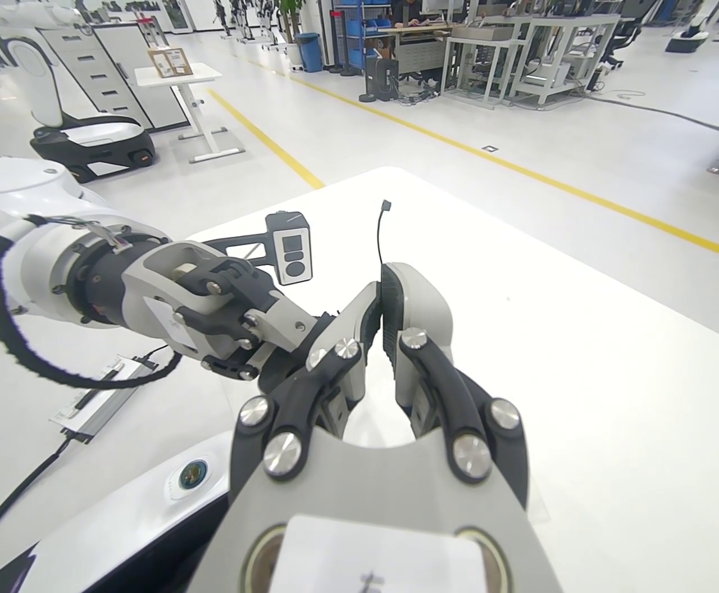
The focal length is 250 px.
which nearer pixel (x=269, y=45) vs pixel (x=149, y=329) = pixel (x=149, y=329)
depth reading for pixel (x=291, y=127) (feet) = 9.5
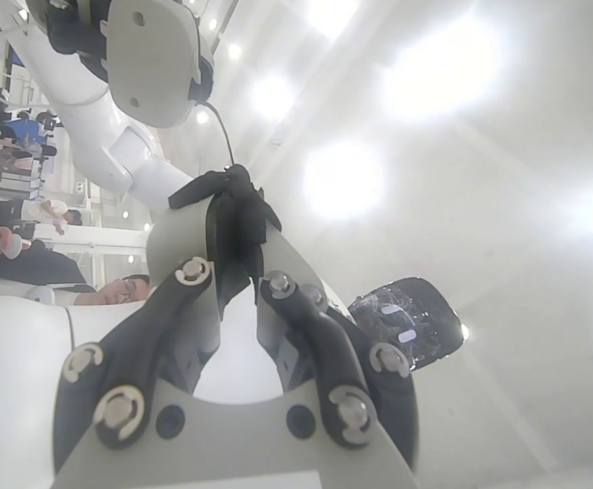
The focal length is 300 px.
which nearer pixel (x=554, y=452) vs pixel (x=5, y=106) = pixel (x=5, y=106)
depth reading for pixel (x=508, y=146) (feet) = 14.8
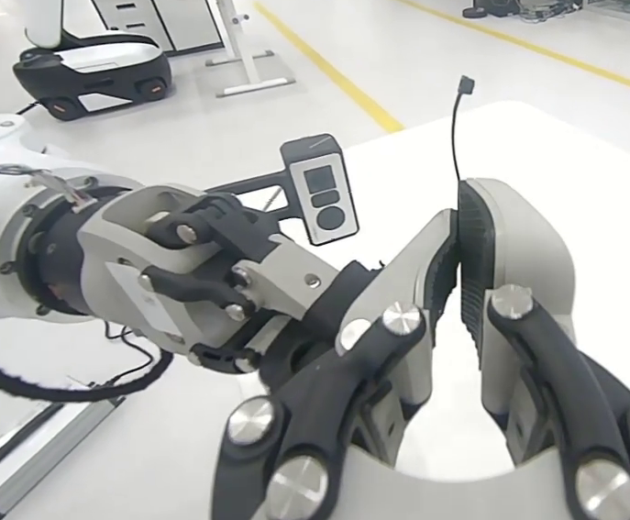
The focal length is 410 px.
which nearer pixel (x=535, y=99) vs the bag located at (x=32, y=432) = bag located at (x=32, y=432)
depth reading for pixel (x=101, y=270) (feet) = 0.7
